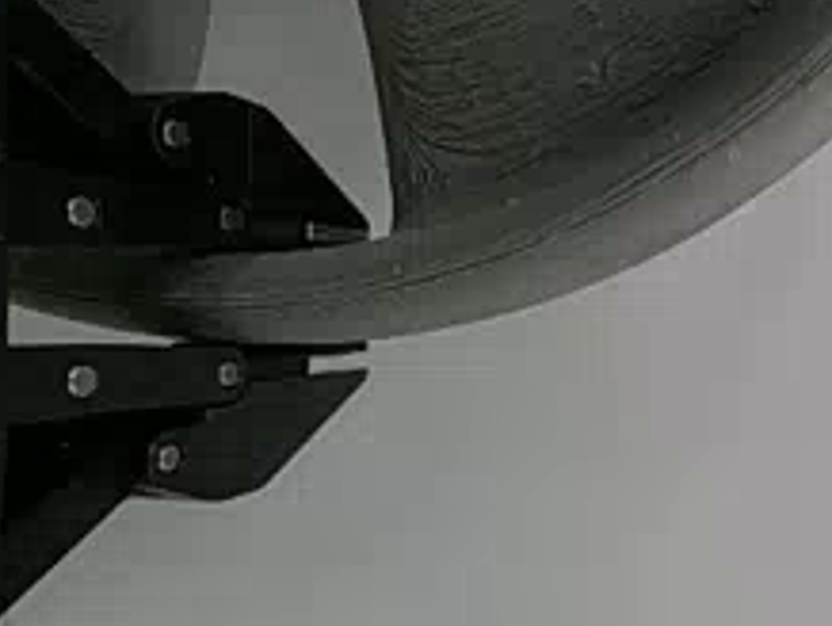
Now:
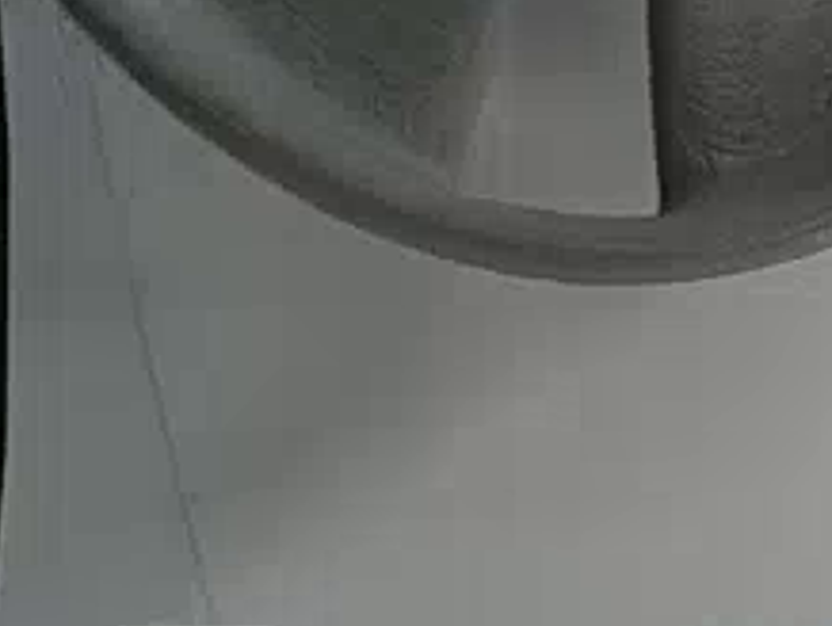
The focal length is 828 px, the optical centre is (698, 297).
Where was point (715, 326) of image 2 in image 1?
[559, 370]
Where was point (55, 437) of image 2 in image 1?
out of view
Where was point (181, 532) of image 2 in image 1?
out of view
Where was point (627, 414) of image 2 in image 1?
[458, 467]
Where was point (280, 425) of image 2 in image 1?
hidden
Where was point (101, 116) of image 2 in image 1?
out of view
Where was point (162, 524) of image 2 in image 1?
out of view
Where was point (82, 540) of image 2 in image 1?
out of view
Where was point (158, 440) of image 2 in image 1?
out of view
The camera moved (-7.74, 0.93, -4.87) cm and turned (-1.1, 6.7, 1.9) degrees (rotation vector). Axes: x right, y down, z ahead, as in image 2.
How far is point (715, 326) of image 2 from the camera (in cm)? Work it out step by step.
Same point in image 1: (559, 370)
Lens distortion: small
With the camera's turn undone = (559, 370) rotated by (1.1, -6.7, -1.9) degrees = (460, 362)
Disparity in x = 460 - 715 = -255 px
Pixels from centre = 460 - 698 = -238 px
Depth = (focal length · move right - pixels from centre · move ahead) / disparity = (828 · (-7.74) - (-238) · (-4.87)) / (-255) = (-6408.72 - 1159.06) / (-255) = -7567.78 / (-255) = 29.7 cm
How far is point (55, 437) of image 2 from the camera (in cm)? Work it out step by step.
Same point in image 1: out of view, so can't triangulate
Depth ≈ 28.4 cm
